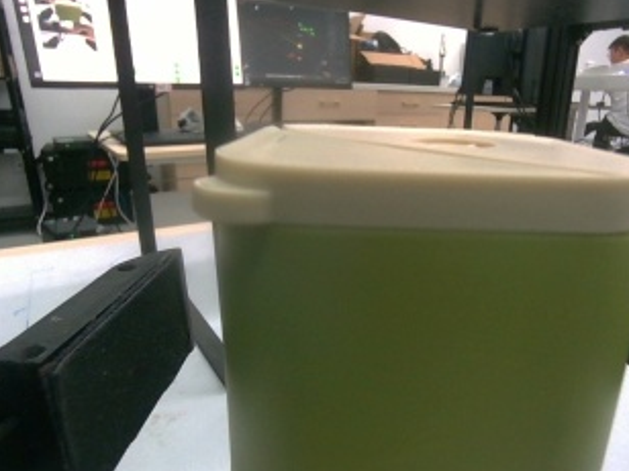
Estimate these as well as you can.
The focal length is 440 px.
The surface at x=97, y=164 vs the green box at x=427, y=335: is the first one farther from the camera?
(a) No
(b) Yes
b
So is the surface at x=11, y=245 further from the camera than 300 centimetres, would you say?
(a) Yes
(b) No
b
Can you tell how far the surface at x=415, y=105 is from the camera?
(a) 460 centimetres
(b) 303 centimetres
b
Going by depth from the camera, is the surface at x=548, y=286 the nearer one relative to the surface at x=115, y=329?
(a) Yes
(b) No
a
how much behind the surface at x=429, y=427 is the surface at x=188, y=33
(a) 212 centimetres
(b) 138 centimetres
b
Find the distance between the surface at x=115, y=329 and the green box at x=427, y=335.
(a) 8 centimetres
(b) 5 centimetres
b
Taking depth into account, what's the distance between the surface at x=415, y=105 and the surface at x=548, y=286?
(a) 319 centimetres
(b) 177 centimetres
a
